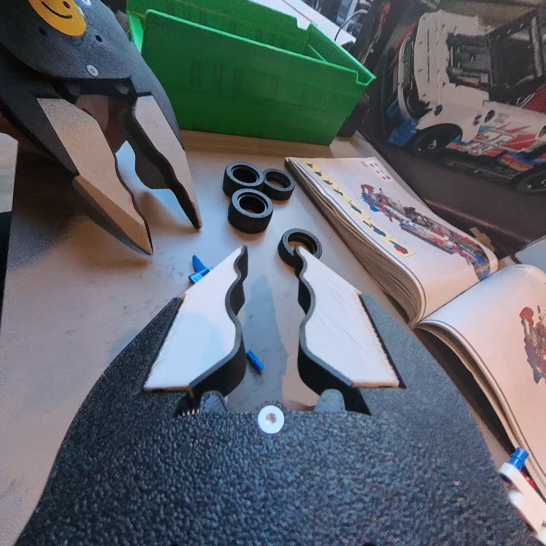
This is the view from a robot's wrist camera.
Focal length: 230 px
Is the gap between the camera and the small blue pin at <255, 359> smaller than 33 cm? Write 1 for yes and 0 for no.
1
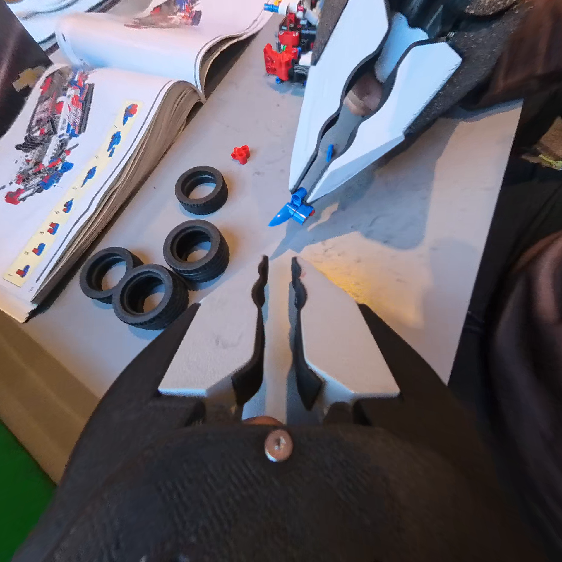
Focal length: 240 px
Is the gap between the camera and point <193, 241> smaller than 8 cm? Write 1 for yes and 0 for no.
0
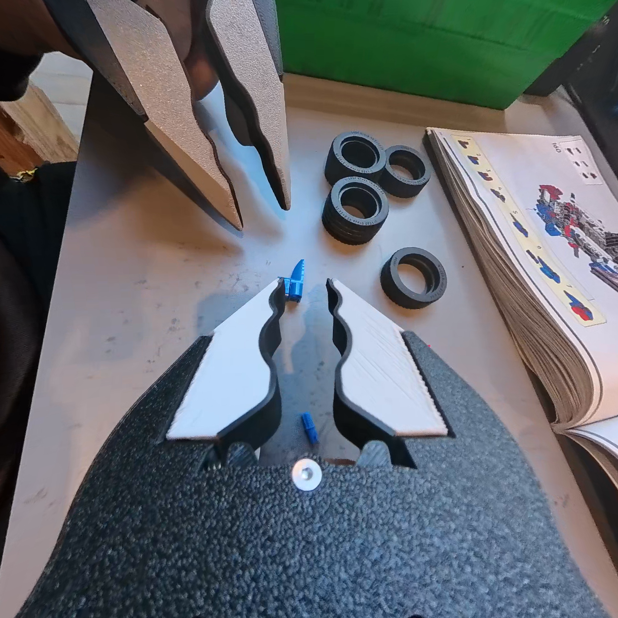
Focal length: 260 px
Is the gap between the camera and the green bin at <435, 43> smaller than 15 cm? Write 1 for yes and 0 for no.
0
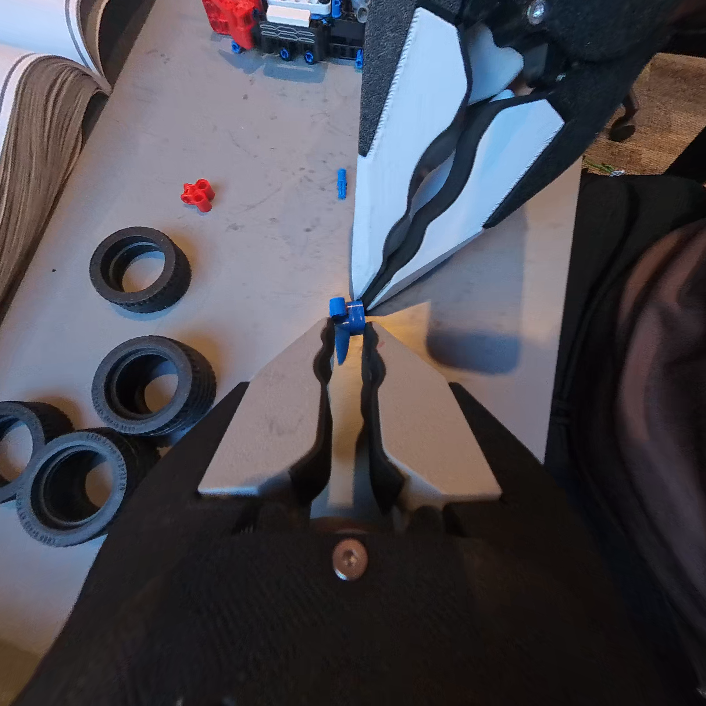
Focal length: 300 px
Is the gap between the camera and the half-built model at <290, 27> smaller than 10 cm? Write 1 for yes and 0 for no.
0
